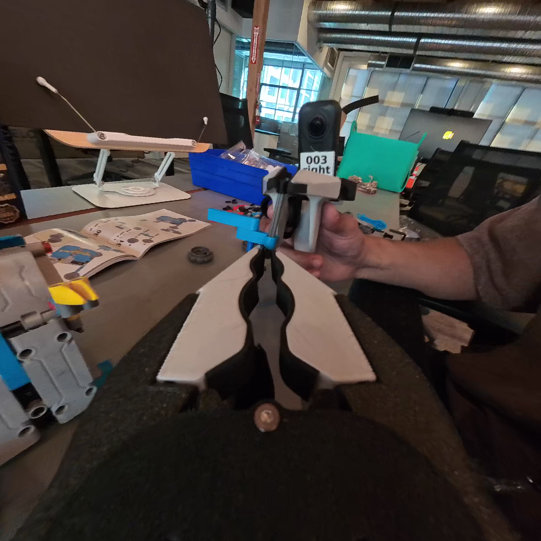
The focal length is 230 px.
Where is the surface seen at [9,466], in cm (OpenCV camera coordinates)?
(-15.8, 11.8, 13.7)

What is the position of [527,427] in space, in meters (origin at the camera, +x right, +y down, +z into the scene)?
(0.232, 0.142, 0.205)

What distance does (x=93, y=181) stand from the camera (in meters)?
2.243

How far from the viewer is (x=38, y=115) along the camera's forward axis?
13.51 inches

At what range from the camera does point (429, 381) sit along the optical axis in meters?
0.221

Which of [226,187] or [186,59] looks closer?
[186,59]

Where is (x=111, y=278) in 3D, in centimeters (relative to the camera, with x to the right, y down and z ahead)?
(-20.5, 1.0, 29.3)

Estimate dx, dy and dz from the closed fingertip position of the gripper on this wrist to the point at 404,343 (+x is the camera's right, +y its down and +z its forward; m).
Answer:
(0.151, 0.096, 0.102)

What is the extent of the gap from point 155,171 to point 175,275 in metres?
3.512

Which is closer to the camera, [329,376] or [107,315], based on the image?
[329,376]

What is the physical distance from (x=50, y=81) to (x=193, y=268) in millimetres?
363

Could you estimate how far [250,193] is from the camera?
657mm

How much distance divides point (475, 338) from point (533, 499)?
27.6 centimetres

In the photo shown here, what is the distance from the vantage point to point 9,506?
0.125m

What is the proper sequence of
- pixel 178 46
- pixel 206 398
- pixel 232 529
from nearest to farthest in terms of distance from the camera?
pixel 232 529, pixel 206 398, pixel 178 46

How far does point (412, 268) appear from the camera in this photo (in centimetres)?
31.3

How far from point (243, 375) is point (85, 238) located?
386 mm

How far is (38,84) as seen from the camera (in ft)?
1.115

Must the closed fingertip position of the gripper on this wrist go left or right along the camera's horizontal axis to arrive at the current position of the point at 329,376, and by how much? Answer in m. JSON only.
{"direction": "right", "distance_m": 0.017}

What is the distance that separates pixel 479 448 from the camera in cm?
22.0

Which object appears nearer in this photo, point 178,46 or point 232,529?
point 232,529

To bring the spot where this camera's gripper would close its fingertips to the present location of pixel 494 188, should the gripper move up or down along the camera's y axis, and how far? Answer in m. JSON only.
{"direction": "up", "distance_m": 0.381}

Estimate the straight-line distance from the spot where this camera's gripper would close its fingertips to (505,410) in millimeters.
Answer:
283

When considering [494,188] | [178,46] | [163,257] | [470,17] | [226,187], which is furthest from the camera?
[470,17]

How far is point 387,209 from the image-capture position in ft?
3.055

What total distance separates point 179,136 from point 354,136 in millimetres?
1180

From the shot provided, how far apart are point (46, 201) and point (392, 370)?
63.7 cm
